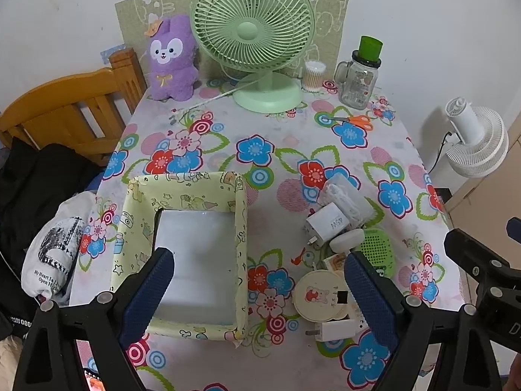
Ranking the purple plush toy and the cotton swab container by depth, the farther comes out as the cotton swab container.
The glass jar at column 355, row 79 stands 180 mm high.
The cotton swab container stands 73 mm high.
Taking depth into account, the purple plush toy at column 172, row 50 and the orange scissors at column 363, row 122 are 493 mm apart.
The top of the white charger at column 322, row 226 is 26 mm above the table.
